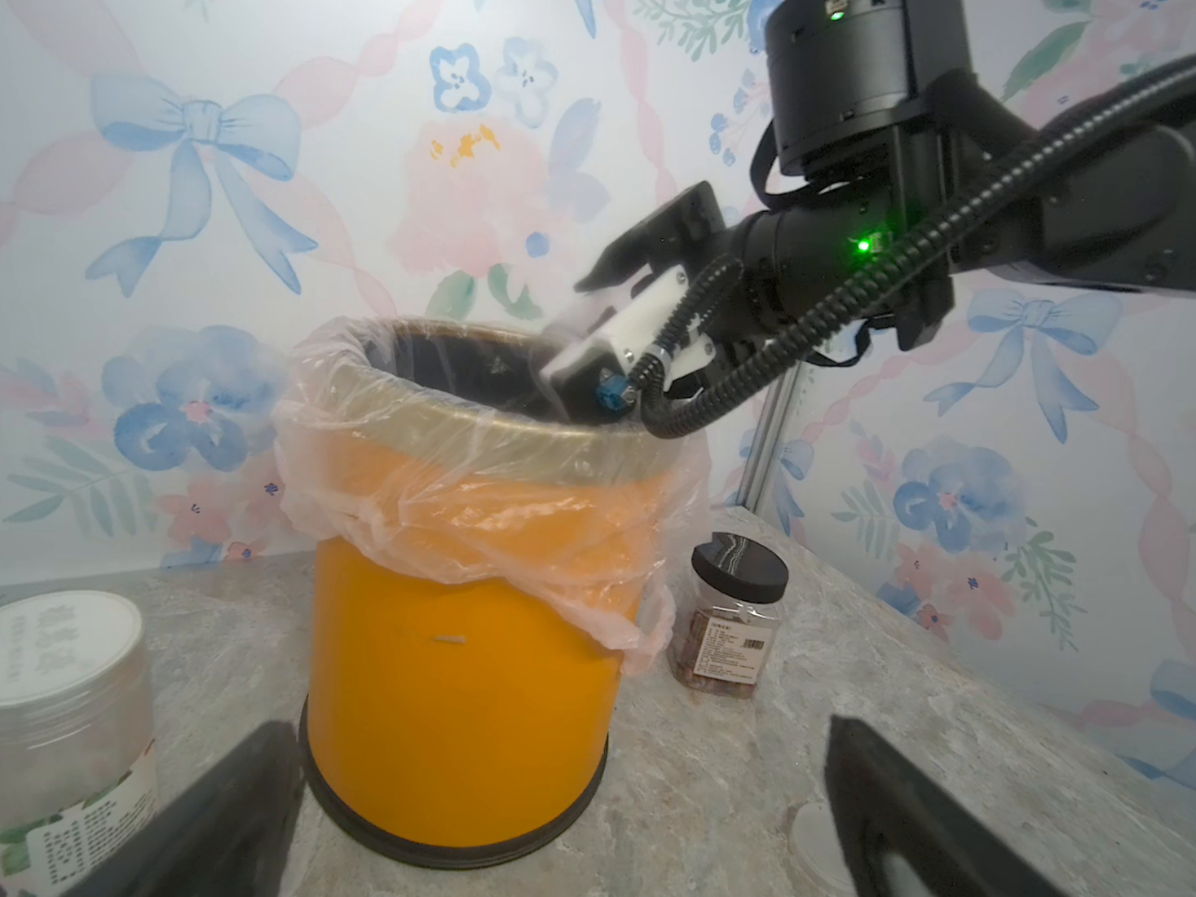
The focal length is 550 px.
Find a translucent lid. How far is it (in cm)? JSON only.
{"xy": [51, 640], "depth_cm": 21.7}
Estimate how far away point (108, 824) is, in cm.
22.6
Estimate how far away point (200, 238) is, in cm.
47.4
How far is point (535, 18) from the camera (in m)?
0.549
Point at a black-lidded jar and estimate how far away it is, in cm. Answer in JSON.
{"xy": [742, 576], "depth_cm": 47.2}
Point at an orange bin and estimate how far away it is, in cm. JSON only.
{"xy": [465, 688], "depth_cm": 29.1}
